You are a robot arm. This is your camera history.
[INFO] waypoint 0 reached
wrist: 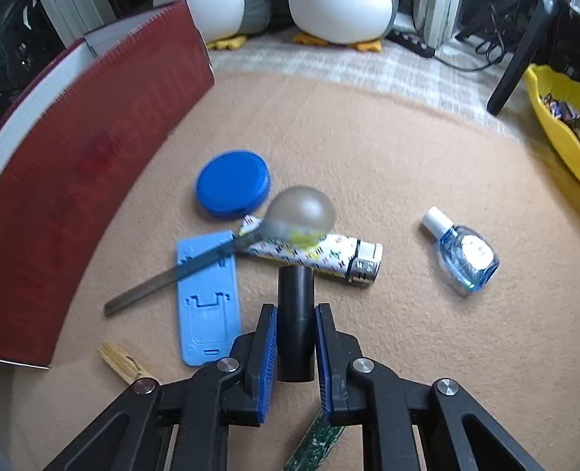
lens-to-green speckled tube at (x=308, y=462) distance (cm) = 9.8
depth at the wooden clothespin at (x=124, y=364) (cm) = 12.7
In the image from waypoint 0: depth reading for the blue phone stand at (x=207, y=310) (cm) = 14.5
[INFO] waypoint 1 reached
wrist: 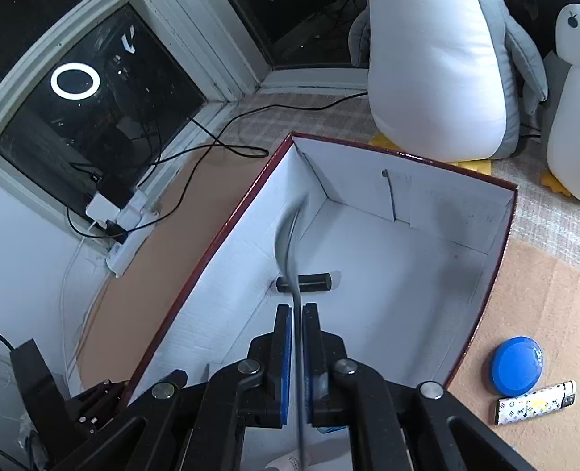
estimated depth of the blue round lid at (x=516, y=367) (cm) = 14.2
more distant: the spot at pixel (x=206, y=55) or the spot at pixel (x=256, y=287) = spot at pixel (x=206, y=55)
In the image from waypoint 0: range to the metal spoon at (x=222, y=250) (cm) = 15.4
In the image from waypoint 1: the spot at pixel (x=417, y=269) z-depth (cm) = 22.9
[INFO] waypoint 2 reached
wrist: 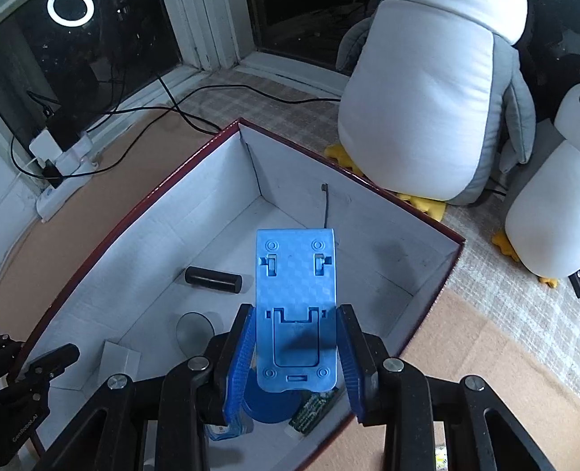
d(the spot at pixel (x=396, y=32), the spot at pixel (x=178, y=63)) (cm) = 47.8
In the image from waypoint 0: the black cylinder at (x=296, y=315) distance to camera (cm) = 11.4
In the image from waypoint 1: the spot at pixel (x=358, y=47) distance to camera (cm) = 25.4
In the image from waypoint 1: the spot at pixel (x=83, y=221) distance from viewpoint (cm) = 38.9
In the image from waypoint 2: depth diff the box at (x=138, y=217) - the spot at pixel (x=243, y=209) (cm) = -10.3
